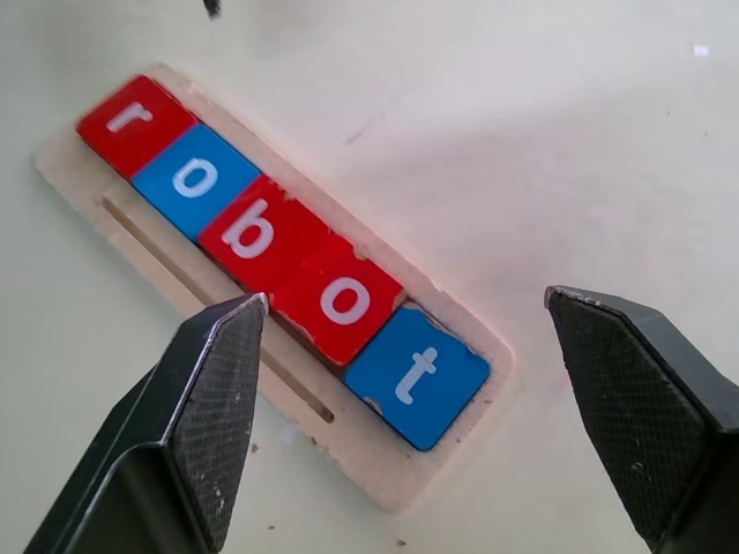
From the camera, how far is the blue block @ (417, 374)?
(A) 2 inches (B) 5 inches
(B)
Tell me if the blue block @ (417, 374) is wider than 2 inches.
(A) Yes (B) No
(B)
